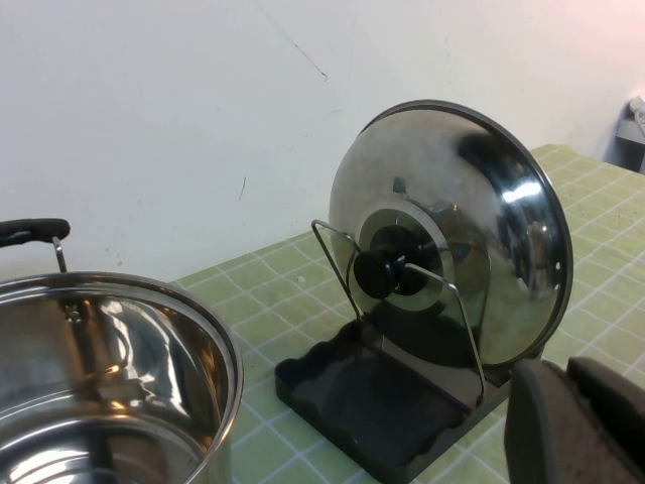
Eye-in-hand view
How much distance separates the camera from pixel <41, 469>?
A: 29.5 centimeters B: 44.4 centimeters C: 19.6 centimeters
B: 44.4 centimeters
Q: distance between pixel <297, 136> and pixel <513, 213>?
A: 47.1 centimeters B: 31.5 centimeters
B: 31.5 centimeters
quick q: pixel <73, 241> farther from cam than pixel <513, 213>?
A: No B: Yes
B: Yes
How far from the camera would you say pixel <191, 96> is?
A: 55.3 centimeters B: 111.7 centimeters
A: 55.3 centimeters
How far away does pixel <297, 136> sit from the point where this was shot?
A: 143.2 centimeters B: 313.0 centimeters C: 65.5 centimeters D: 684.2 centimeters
C: 65.5 centimeters
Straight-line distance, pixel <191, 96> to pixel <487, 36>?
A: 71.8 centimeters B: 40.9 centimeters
B: 40.9 centimeters
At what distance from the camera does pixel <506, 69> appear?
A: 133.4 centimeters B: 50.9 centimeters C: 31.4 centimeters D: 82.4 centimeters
D: 82.4 centimeters
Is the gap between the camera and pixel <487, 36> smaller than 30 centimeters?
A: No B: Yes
A: No
